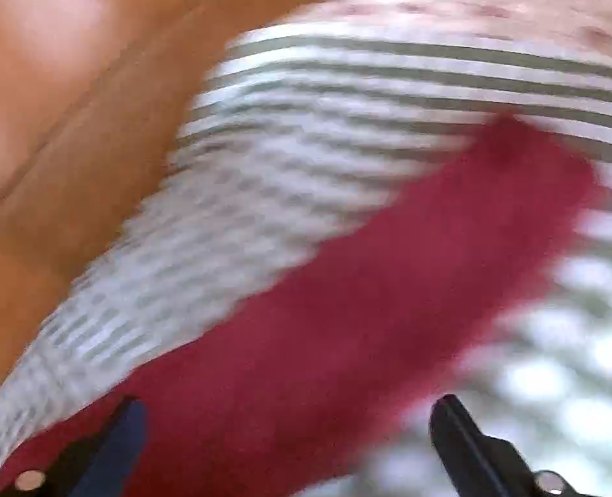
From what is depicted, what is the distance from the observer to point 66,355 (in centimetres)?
31.4

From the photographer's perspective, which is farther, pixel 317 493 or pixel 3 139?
pixel 3 139

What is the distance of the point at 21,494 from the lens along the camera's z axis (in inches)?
2.19

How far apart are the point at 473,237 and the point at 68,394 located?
0.34m

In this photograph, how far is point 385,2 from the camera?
1.321 feet

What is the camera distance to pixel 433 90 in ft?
0.97

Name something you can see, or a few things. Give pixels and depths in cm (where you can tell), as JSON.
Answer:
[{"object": "long maroon sleeve", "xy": [351, 329], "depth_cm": 21.4}, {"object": "pale flower-patterned fabric", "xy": [545, 0]}, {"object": "checked cloth", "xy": [609, 413], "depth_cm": 12.3}]

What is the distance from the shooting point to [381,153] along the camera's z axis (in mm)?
288

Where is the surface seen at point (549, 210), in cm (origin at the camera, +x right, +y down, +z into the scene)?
(14.0, -2.6, 19.5)

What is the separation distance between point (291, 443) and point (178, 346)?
12.5 cm

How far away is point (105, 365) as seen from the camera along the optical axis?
28.8 cm

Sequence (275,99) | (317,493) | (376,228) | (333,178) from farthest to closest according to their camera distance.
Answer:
(275,99) → (333,178) → (376,228) → (317,493)

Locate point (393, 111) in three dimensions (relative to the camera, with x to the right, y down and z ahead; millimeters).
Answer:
(71, -113, 304)

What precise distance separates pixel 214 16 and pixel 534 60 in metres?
0.39

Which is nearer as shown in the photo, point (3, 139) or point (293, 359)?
point (293, 359)

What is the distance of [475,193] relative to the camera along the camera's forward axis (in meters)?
0.23

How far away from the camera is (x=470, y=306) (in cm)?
18.9

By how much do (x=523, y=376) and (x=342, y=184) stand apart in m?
0.19
